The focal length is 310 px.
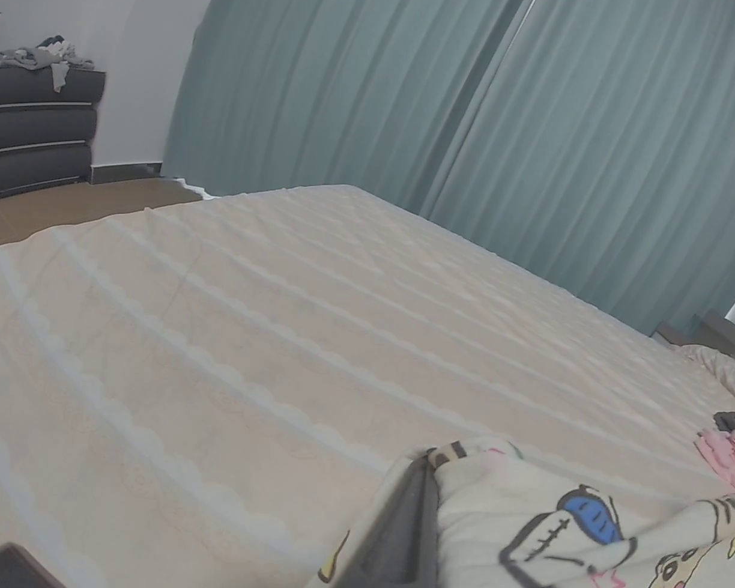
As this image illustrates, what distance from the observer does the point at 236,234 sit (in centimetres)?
44.6

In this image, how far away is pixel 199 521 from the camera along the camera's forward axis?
131mm

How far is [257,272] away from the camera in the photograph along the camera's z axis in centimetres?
37.5

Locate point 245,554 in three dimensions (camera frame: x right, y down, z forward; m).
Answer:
(-0.065, 0.123, 0.122)

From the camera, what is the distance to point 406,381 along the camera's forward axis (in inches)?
11.23

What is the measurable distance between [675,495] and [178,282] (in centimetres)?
60.1

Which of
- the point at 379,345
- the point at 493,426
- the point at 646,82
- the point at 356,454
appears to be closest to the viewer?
the point at 356,454

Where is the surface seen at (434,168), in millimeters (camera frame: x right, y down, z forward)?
(274, -547, 1273)

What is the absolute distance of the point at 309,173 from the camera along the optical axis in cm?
149.7

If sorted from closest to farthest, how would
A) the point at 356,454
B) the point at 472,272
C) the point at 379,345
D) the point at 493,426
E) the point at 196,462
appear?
1. the point at 196,462
2. the point at 356,454
3. the point at 493,426
4. the point at 379,345
5. the point at 472,272

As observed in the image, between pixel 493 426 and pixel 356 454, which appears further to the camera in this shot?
pixel 493 426

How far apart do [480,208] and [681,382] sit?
101.8 centimetres

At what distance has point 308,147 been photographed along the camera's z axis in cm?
145.1

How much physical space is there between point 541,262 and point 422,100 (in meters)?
0.895

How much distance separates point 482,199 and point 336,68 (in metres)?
0.908

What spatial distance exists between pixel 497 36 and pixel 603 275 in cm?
117.2

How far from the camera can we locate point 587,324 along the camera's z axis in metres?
0.673

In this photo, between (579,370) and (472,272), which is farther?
(472,272)

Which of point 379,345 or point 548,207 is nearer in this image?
point 379,345

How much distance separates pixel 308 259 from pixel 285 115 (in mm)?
1320

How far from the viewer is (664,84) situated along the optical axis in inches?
31.06

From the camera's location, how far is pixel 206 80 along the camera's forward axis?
1.479 metres

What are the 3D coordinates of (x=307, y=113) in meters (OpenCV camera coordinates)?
(-0.318, -0.853, 1.394)
